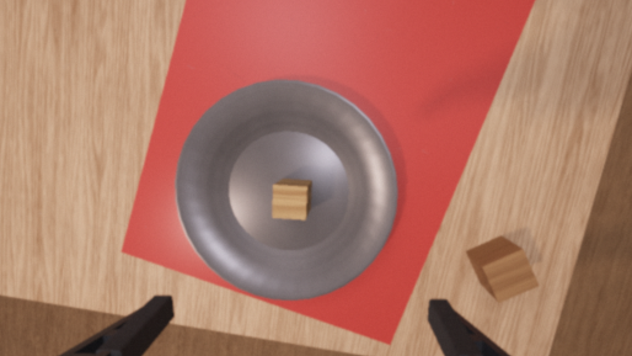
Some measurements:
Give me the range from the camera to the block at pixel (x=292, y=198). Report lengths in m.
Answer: 0.280 meters
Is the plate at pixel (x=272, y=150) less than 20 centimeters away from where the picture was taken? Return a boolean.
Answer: false
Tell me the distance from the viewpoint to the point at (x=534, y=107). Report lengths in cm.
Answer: 29.7 centimeters
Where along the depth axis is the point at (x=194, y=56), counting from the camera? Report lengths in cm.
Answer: 32.2 centimeters
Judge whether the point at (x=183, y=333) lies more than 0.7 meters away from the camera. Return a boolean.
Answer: true
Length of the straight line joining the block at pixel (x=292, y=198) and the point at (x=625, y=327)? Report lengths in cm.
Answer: 170.2 centimeters
